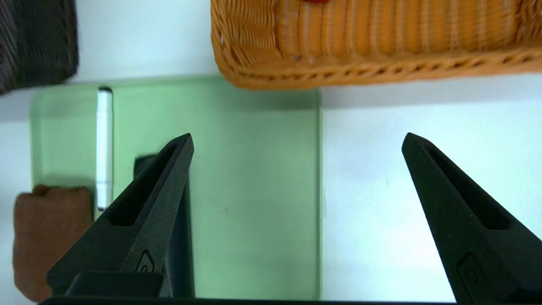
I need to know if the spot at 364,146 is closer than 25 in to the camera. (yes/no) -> Yes
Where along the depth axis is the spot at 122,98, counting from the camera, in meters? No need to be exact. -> Approx. 0.34 m
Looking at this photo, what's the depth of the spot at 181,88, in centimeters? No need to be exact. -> Approx. 33 cm
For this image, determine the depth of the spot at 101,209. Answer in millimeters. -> Approx. 342 mm
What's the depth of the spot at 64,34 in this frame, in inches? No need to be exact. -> Approx. 13 in
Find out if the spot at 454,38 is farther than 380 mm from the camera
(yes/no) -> No
